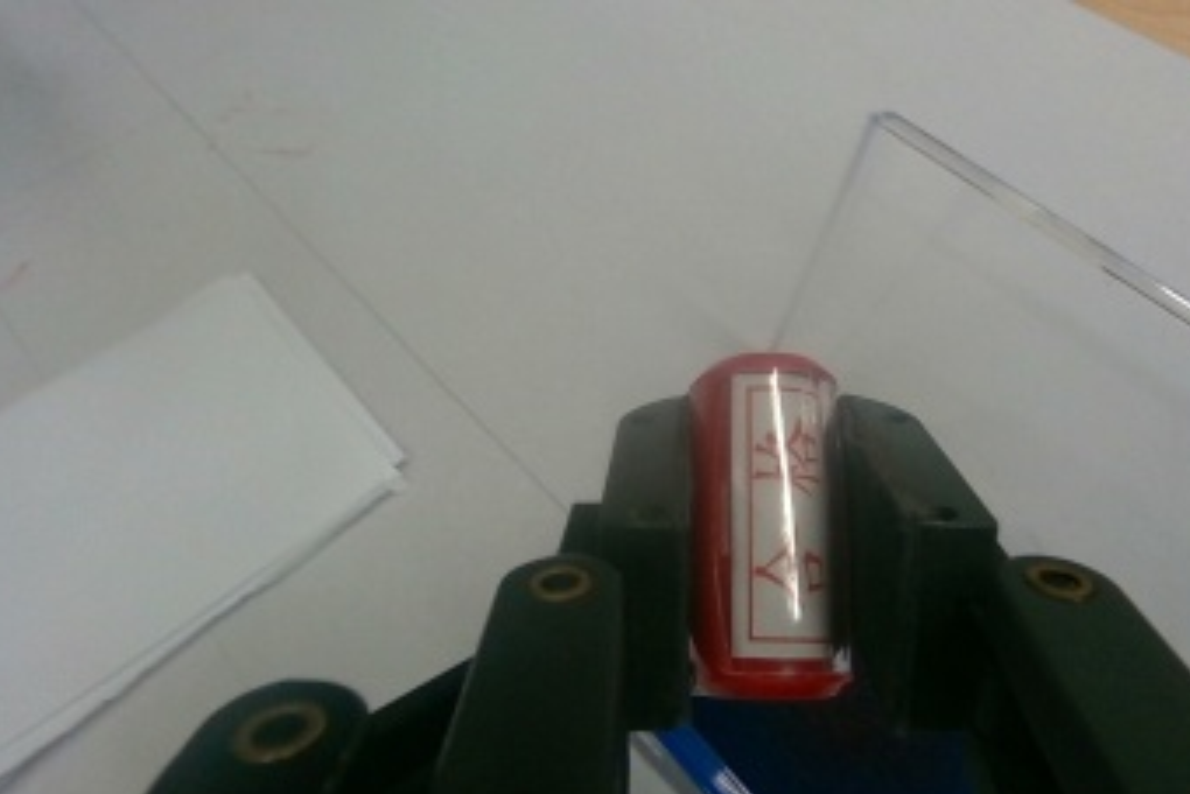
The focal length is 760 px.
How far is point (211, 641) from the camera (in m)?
0.203
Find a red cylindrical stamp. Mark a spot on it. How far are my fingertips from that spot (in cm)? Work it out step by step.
Where the fingertips would meet: at (755, 463), depth ~ 11.2 cm
Red cylindrical stamp: at (771, 655), depth ~ 8.4 cm
Forward = object depth - fingertip depth = 8.4 - 11.2 = -2.8 cm
Right of the fingertips ~ 0.0 cm
Down from the fingertips ~ 2.0 cm
Straight-line distance = sqrt(forward**2 + right**2 + down**2) = sqrt((-2.8)**2 + 0.0**2 + 2.0**2) = 3.4 cm
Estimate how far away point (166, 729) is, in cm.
19.3
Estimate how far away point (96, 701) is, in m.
0.195
